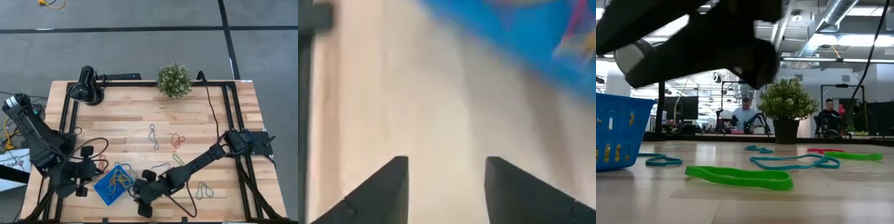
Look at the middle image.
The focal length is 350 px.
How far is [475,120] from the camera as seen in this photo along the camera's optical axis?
0.183 meters

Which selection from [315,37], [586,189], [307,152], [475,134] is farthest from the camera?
[315,37]

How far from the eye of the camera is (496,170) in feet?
0.317

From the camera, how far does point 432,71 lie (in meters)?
0.200

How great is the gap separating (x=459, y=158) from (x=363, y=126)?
0.061 meters

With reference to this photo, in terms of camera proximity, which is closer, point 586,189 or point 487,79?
point 586,189

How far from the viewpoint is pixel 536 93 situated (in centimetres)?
17.9

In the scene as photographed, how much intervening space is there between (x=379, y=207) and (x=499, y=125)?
11.6 cm

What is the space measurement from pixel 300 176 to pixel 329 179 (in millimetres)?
20

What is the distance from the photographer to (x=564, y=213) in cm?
7.2

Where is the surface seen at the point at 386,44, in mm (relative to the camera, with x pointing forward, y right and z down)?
(215, -38, -42)

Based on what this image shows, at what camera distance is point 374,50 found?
8.49 inches

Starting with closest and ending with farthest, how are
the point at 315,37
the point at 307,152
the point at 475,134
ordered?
the point at 475,134
the point at 307,152
the point at 315,37

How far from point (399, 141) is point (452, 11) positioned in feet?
0.247

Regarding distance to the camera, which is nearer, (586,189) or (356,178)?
(586,189)

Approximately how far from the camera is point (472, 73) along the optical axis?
0.631 feet

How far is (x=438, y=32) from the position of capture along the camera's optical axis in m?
0.207

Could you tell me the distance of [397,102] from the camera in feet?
0.655

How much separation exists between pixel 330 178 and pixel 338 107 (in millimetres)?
43

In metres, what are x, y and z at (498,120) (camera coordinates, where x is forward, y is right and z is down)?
(0.180, 0.025, 0.004)

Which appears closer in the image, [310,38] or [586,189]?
[586,189]

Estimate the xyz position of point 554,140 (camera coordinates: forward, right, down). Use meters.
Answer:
(0.170, 0.049, 0.013)
